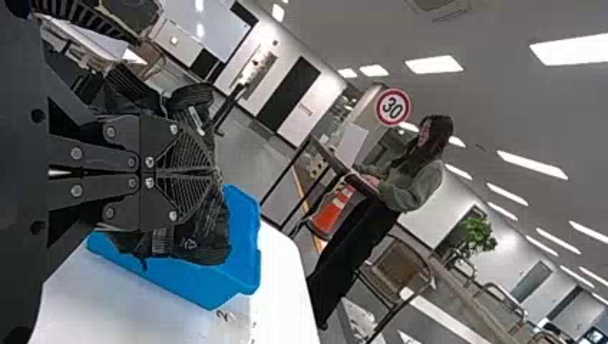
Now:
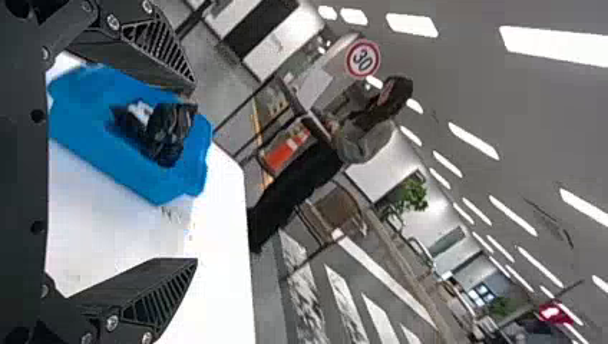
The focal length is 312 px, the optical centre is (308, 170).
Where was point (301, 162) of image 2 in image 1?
[354, 222]
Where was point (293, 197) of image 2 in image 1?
[351, 260]
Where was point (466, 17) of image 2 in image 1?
[489, 45]
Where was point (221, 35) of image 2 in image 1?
[254, 113]
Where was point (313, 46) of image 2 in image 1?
[340, 105]
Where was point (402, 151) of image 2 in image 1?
[452, 188]
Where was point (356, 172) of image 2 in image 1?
[408, 219]
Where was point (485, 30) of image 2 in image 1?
[513, 53]
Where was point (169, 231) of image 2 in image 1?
[227, 339]
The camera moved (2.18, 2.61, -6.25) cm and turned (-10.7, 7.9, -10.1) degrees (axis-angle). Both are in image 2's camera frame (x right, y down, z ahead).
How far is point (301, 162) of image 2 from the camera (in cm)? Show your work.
In image 1: (354, 222)
Lens distortion: small
Without the rotation = (354, 222) rotated by (10.7, -7.9, 10.1) degrees = (306, 167)
Shift in x = 306 − 301 = 5 px, too small to triangulate
Estimated depth ≈ 221.4 cm
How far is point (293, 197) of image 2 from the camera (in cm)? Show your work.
In image 1: (351, 260)
Lens distortion: small
Without the rotation = (351, 260) rotated by (10.7, -7.9, 10.1) degrees = (296, 201)
Shift in y = 201 − 197 = 4 px, too small to triangulate
Estimated depth ≈ 216.4 cm
